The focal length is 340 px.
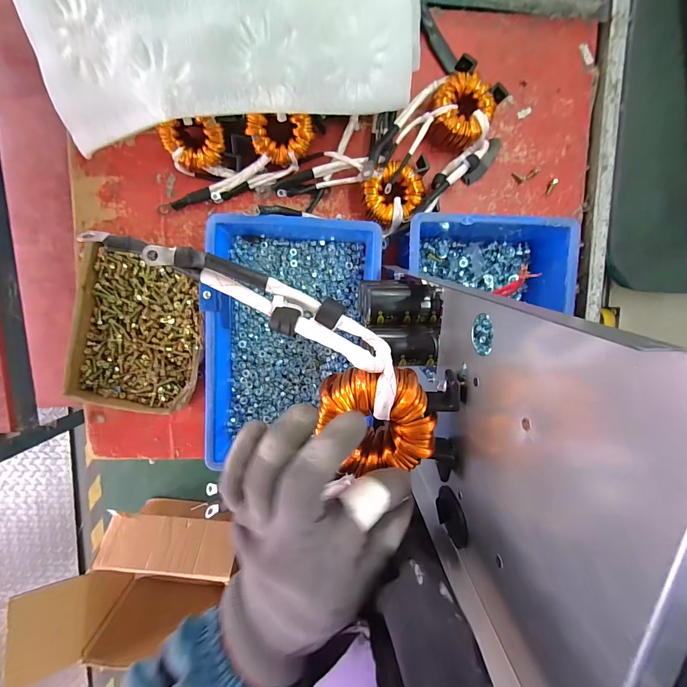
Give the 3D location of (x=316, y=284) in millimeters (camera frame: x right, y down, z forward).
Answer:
(-36, -78, 446)

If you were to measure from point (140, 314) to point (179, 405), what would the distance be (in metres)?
0.133

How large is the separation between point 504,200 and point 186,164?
42.4cm

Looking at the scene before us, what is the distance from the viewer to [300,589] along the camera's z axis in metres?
0.167

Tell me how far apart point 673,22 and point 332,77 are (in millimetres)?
482

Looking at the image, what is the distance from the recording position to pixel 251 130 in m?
0.394

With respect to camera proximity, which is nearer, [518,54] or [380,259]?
[380,259]

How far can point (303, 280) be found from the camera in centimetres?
44.6

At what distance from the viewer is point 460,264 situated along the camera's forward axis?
0.454 m

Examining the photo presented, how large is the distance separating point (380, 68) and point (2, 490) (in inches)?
71.06

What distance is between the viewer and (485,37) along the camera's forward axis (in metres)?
0.454

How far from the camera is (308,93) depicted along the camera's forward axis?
0.348m

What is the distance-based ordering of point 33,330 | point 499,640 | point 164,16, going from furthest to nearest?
1. point 33,330
2. point 164,16
3. point 499,640

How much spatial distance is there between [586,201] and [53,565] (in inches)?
76.43

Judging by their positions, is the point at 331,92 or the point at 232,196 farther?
the point at 232,196

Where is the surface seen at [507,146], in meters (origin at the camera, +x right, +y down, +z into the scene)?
(0.226, -0.272, 0.465)

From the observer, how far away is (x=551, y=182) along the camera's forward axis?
0.471 meters

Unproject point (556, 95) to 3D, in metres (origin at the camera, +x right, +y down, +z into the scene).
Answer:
(0.291, -0.340, 0.463)

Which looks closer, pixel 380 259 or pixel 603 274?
pixel 380 259

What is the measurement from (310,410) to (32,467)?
1.599 metres

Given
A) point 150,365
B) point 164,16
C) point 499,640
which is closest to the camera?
point 499,640

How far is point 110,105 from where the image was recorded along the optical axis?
0.372 meters

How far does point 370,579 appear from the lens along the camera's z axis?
19.2cm
